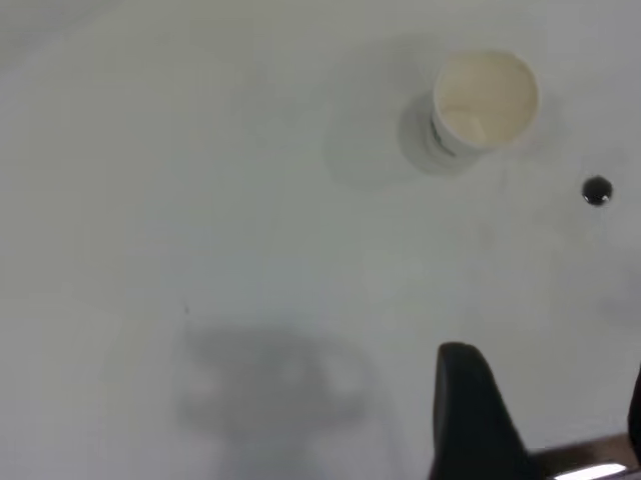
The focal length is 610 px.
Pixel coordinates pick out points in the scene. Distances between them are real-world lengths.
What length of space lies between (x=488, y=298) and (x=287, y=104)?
282 mm

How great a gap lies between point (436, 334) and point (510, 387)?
0.281 ft

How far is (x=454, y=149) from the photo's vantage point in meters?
0.543

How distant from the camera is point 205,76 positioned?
0.636 metres

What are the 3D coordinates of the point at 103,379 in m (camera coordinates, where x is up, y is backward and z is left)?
(-0.127, -0.591, 0.214)

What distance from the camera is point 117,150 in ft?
2.048

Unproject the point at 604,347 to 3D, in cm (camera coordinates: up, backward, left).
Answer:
(-9.7, -60.0, -26.8)

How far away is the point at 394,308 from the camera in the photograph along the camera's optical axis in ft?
1.982

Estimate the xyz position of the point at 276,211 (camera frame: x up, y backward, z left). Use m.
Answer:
(0.036, -0.617, 0.051)

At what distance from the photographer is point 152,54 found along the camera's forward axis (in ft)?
2.095

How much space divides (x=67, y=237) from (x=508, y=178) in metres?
0.444

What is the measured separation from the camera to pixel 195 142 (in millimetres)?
626

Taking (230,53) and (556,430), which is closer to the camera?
(556,430)

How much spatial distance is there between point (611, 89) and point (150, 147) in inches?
18.72

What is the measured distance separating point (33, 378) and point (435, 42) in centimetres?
52.1

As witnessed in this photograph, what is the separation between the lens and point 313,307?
1.981ft

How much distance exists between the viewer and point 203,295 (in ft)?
1.983

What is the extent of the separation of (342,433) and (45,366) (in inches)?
11.43

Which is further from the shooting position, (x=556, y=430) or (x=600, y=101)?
(x=600, y=101)

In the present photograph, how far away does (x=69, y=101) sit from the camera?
631 mm
